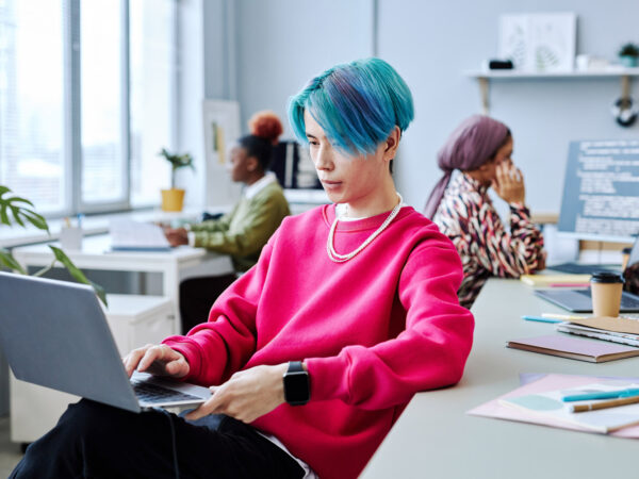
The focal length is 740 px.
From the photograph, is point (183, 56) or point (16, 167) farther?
point (183, 56)

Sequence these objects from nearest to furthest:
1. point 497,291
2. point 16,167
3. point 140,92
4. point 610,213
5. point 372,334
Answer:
point 372,334
point 497,291
point 610,213
point 16,167
point 140,92

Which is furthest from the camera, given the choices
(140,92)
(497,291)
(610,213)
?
(140,92)

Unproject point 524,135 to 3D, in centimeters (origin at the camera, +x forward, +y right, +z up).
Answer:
(480, 133, 67)

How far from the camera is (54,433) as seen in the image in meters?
0.98

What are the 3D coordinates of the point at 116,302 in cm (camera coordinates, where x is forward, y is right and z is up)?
(268, -73, -23)

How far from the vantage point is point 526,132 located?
4797 mm

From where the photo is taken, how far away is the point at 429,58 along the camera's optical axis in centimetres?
489

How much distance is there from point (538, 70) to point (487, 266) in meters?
2.91

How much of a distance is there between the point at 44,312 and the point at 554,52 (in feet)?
14.3

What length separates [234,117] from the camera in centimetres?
498

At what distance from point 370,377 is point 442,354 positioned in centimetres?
11

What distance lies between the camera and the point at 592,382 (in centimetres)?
105

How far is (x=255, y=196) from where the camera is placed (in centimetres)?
346

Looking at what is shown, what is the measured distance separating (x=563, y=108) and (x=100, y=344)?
437cm

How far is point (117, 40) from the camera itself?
12.9ft

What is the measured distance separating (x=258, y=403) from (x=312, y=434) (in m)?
0.19

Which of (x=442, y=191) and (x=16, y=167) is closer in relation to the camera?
(x=442, y=191)

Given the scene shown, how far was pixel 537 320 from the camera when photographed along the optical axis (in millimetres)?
1541

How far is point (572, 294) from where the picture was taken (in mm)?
1842

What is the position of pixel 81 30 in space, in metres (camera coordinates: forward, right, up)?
(3.56, -1.14, 1.00)

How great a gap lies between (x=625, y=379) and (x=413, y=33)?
4.14 metres

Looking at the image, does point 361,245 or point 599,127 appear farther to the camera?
point 599,127
